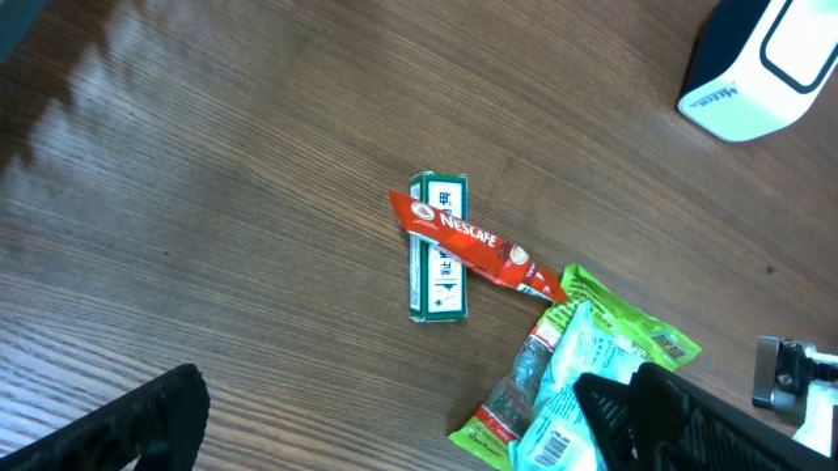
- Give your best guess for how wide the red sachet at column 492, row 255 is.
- About 2.6 cm.
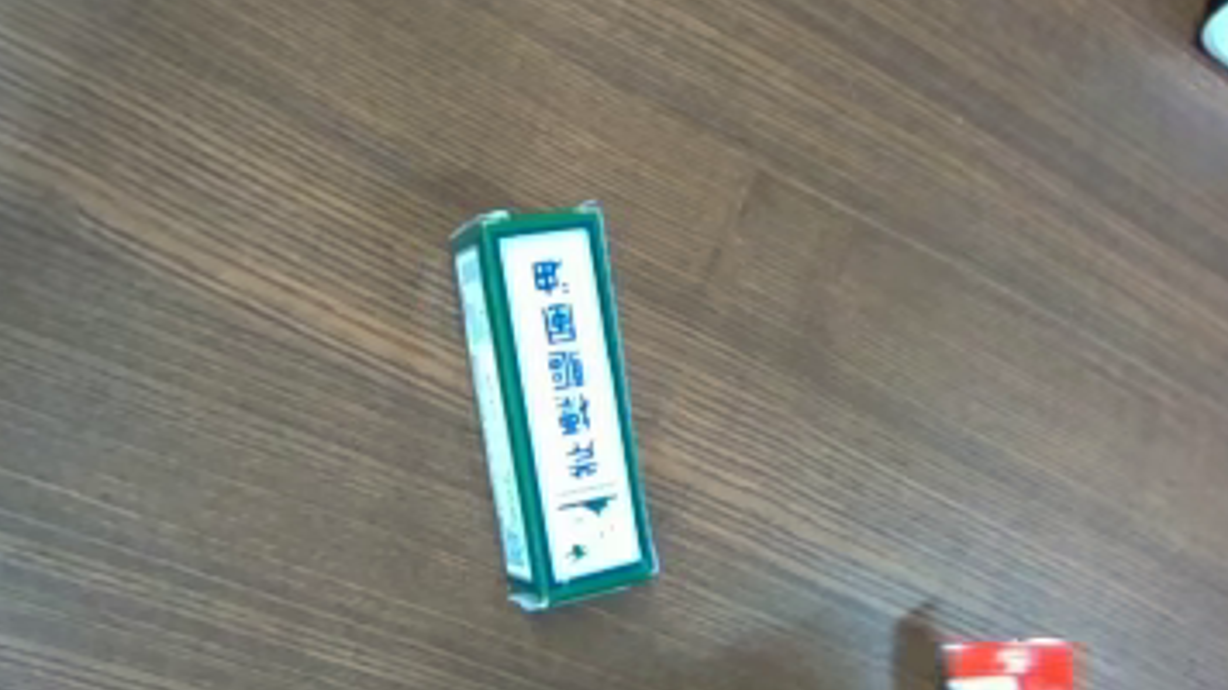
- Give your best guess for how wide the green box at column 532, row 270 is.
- About 3.6 cm.
